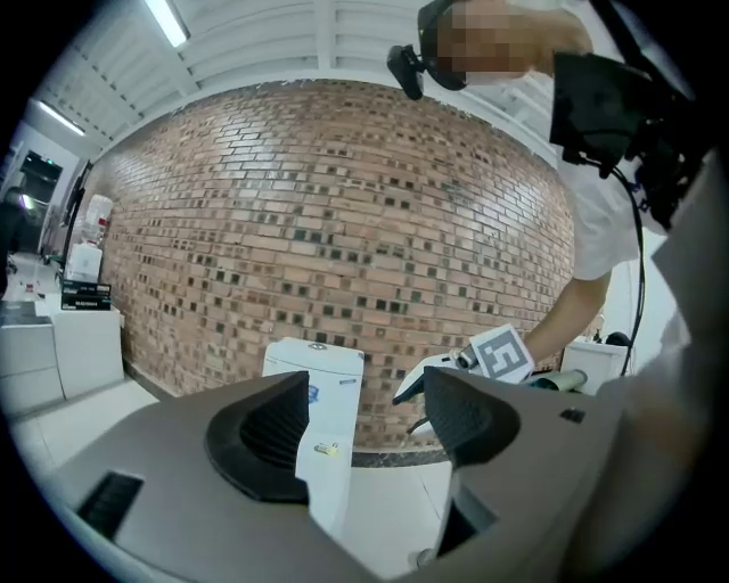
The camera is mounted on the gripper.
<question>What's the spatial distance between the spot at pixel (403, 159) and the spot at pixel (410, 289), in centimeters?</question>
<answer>70.4cm.</answer>
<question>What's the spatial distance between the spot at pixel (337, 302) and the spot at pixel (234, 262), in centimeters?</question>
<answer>52.9cm.</answer>
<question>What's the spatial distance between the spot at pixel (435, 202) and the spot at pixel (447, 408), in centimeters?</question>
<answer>93.5cm.</answer>
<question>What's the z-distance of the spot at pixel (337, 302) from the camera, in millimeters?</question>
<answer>719mm.</answer>
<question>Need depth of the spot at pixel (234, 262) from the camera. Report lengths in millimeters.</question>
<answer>682mm.</answer>
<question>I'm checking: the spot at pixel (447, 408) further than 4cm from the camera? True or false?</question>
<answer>True.</answer>
